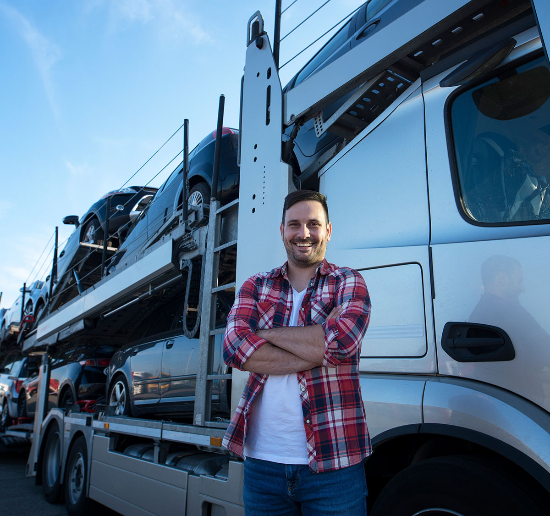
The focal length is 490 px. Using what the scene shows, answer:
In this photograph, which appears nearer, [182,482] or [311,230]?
[311,230]

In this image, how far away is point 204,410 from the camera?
10.5ft

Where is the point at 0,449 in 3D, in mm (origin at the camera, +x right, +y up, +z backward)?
(-5762, -4008, -10172)

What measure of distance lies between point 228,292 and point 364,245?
142 centimetres

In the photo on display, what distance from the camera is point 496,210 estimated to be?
6.11ft

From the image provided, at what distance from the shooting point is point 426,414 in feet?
6.03

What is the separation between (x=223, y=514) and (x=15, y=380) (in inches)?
352

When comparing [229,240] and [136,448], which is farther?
[136,448]

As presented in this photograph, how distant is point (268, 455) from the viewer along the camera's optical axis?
157 cm

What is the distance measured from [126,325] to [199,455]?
3.49 metres

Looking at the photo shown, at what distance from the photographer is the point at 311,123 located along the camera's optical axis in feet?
9.82

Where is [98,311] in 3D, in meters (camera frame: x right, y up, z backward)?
(-2.15, -0.65, -5.91)

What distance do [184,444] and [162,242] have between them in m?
1.71

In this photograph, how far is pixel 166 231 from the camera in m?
4.84

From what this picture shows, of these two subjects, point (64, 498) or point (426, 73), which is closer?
point (426, 73)

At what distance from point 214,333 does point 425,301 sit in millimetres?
1706

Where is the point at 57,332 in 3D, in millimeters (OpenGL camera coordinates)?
(-3291, -1124, -7340)

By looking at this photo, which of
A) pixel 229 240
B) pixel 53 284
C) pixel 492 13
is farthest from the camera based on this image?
pixel 53 284

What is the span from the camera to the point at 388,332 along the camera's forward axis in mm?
2047

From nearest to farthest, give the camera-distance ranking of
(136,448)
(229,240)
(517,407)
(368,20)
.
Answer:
1. (517,407)
2. (368,20)
3. (229,240)
4. (136,448)

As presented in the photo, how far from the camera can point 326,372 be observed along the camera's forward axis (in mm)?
1608

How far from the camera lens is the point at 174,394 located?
14.7 ft

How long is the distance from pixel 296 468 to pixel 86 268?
7457mm
